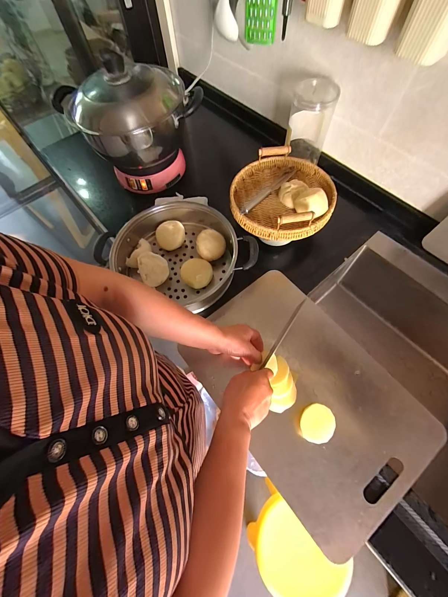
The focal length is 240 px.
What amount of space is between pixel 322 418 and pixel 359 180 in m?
0.601

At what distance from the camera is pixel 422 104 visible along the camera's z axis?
17.98 inches

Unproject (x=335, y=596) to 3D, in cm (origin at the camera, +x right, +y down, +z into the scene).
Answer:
(30.4, 81.2, 65.7)

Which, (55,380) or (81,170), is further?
(81,170)

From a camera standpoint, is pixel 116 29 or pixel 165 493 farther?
pixel 116 29

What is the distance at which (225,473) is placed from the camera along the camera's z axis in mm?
287

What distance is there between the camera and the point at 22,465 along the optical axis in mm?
132

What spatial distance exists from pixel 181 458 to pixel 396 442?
403 millimetres

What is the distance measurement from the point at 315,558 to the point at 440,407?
56.9 cm

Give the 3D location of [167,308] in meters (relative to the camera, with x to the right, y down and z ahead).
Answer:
(-0.084, 0.015, 0.356)

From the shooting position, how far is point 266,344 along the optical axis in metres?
0.525

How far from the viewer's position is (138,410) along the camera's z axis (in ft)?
0.708

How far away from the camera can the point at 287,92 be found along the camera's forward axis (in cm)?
64.6

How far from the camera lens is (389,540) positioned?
37.3 centimetres

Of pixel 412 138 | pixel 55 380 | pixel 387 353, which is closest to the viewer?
pixel 55 380

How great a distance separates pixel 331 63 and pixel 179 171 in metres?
0.428

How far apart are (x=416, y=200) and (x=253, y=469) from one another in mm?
698

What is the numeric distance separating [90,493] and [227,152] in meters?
1.100

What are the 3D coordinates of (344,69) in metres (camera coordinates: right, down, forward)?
(0.268, -0.511, 0.539)

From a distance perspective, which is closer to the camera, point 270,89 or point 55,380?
point 55,380

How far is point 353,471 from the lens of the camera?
0.409 metres

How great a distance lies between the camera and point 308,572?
0.693 meters

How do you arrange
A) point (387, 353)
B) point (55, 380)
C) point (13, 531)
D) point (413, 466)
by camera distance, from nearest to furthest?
point (13, 531) → point (55, 380) → point (413, 466) → point (387, 353)
